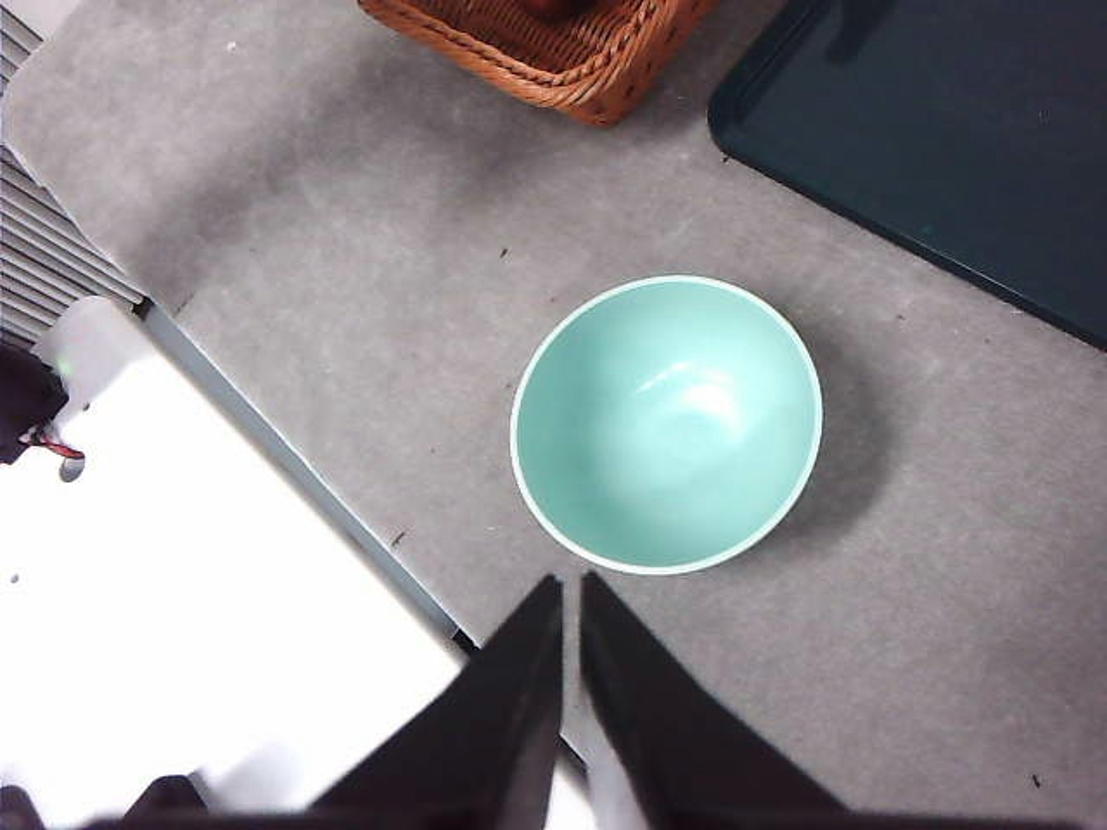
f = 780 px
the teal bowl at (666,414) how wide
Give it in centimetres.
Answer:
12.7 centimetres
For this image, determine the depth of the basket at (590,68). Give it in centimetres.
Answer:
35.6 centimetres
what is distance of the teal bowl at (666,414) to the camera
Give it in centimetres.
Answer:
35.5 centimetres
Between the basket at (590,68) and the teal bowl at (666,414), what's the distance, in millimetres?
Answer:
161 millimetres
